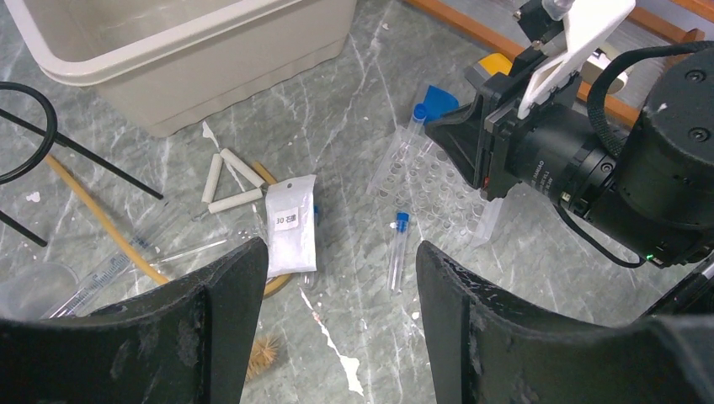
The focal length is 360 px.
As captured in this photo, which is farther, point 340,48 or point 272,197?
point 340,48

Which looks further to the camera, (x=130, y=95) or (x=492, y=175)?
(x=130, y=95)

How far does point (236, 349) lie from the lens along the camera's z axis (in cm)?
11.0

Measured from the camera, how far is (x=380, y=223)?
0.390 metres

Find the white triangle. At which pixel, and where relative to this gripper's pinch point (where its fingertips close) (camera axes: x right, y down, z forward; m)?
(227,178), offset (-0.131, -0.045, 0.237)

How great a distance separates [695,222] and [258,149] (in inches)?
14.18

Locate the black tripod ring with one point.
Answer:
(34, 135)

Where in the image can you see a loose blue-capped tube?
[397,248]

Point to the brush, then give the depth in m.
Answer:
(263, 355), 0.320 m

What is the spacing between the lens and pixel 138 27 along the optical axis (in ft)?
1.396

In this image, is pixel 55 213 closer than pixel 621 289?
Yes

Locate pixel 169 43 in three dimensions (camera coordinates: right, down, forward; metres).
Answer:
(-0.140, -0.121, 0.270)

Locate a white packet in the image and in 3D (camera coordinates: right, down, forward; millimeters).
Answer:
(290, 225), at (-63, 21, 351)

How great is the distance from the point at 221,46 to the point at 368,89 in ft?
0.600

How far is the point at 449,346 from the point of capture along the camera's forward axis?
9.7 cm

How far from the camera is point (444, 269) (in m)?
0.108

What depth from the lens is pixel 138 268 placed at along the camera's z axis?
35.0cm

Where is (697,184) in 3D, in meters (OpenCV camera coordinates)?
(0.135, -0.008, 0.142)

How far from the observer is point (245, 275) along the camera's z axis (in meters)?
0.119

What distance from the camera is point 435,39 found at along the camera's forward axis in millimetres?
475

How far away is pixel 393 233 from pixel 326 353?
5.41 inches

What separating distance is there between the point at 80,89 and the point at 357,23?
0.333 meters
